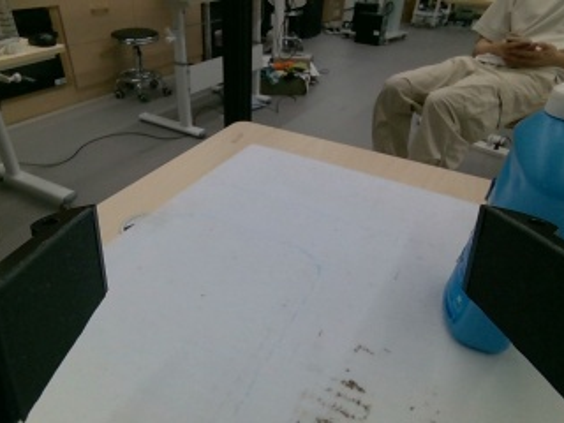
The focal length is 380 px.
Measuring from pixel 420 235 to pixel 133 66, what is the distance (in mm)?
2666

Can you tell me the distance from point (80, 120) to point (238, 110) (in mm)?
1371

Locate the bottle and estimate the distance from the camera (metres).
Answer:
[547,177], 0.230 metres

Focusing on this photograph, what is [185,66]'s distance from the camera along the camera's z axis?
6.108ft

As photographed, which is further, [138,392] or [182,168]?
[182,168]

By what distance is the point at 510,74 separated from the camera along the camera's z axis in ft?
4.28

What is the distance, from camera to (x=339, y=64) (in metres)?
3.32

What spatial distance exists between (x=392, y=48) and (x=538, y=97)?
9.594ft

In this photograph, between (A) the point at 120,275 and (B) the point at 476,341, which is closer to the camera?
(B) the point at 476,341

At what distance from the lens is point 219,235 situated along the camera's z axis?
15.77 inches

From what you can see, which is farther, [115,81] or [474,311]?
[115,81]

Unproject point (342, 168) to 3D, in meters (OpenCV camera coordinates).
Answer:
(0.084, -0.061, 0.545)

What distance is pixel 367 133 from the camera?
212.9 centimetres

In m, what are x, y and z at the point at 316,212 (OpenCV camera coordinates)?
(0.039, 0.001, 0.450)

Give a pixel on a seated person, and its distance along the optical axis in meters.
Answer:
(494, 71), 1.345 meters

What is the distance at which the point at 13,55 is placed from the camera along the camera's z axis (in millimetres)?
1159

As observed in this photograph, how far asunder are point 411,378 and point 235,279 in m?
0.16

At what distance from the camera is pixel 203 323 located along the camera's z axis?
303mm

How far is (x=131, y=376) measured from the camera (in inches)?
10.19
